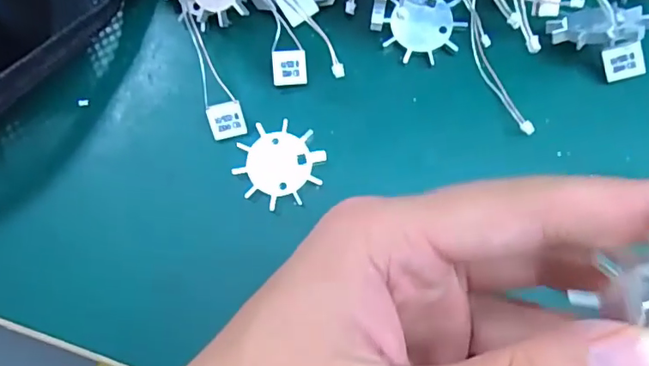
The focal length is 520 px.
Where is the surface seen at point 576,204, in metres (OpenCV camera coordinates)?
(0.058, 0.005, 0.120)

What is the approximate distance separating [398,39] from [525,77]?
6.3cm

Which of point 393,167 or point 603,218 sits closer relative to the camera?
point 603,218

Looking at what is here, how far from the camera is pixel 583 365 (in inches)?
4.49

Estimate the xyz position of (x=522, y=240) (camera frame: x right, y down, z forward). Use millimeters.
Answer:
(47, 13, 123)

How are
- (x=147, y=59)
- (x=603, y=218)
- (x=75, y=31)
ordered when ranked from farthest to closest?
(x=147, y=59) > (x=75, y=31) > (x=603, y=218)

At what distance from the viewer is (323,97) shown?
0.246 m

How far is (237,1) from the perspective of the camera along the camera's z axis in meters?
0.236

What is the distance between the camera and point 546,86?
0.246 meters

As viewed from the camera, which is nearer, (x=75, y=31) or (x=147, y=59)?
(x=75, y=31)

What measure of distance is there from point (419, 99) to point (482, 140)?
0.035 metres

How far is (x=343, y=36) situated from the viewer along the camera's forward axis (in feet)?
0.827

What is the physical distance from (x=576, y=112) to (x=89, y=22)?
0.227m

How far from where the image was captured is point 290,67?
0.244 m

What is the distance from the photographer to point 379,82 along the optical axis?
249mm

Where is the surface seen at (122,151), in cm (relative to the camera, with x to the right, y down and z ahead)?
(-9.6, -1.5, 24.8)

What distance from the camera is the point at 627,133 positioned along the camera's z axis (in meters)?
0.241

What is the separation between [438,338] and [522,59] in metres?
0.155

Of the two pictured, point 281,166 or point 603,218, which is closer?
point 603,218

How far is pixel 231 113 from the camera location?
0.780 feet

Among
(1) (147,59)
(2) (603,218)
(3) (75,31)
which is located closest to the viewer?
(2) (603,218)
